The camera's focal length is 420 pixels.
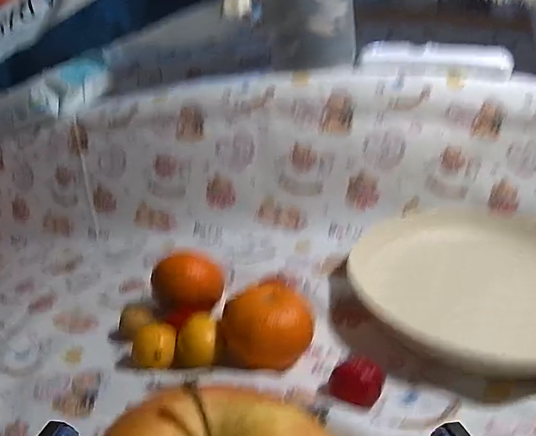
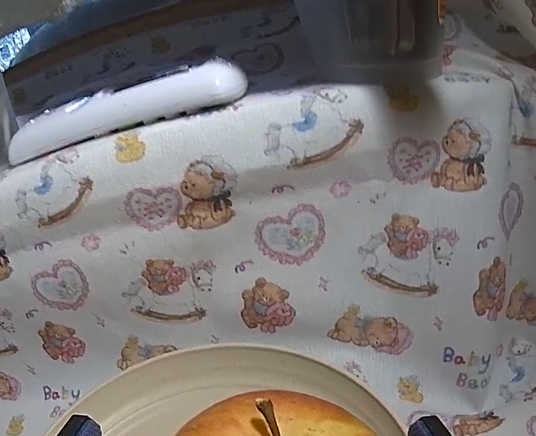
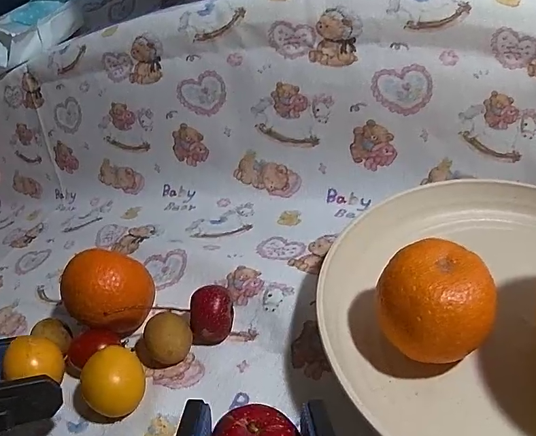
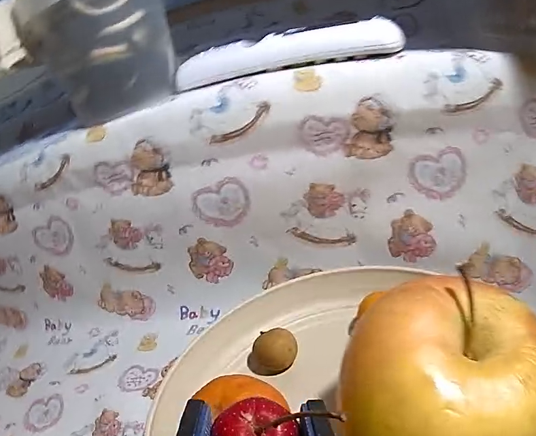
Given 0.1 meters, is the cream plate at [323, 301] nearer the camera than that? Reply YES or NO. NO.
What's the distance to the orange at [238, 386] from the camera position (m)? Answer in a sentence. That's 0.163 meters.
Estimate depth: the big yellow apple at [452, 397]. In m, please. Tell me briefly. Around 0.102 meters.
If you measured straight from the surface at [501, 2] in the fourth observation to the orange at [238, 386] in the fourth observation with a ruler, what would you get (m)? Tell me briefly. Close to 0.250 meters.
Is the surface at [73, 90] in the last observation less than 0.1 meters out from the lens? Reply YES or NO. NO.
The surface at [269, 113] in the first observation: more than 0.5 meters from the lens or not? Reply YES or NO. NO.
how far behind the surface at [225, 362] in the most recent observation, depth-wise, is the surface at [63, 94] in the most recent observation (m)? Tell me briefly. Around 0.137 meters deeper.
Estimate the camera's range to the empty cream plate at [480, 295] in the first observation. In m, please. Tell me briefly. Close to 0.259 meters.
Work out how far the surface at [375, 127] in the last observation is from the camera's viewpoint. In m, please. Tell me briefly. 0.227 meters from the camera.
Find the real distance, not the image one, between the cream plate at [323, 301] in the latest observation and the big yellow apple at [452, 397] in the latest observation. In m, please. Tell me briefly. Looks like 0.146 meters.
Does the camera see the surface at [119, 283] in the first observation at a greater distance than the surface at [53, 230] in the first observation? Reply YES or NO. NO.
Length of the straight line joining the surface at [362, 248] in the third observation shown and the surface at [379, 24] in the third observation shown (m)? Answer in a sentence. I get 0.133 meters.
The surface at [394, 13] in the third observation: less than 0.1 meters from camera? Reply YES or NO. NO.
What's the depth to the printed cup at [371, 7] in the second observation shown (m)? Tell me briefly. 0.178 meters, roughly.
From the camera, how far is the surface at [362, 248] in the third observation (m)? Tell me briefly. 0.208 meters or so.
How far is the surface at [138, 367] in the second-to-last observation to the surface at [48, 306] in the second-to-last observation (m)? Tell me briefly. Roughly 0.117 meters.
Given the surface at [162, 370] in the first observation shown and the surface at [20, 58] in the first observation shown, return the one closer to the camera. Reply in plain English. Looks like the surface at [162, 370] in the first observation shown.
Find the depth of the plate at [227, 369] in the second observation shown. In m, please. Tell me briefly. 0.216 meters.
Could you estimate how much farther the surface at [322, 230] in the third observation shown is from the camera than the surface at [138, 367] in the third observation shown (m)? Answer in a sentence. The surface at [322, 230] in the third observation shown is 0.095 meters farther back.
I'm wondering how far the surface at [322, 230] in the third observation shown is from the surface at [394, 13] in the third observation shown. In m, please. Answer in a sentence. My estimate is 0.142 meters.
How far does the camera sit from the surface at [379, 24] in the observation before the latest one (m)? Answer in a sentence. That's 0.222 meters.
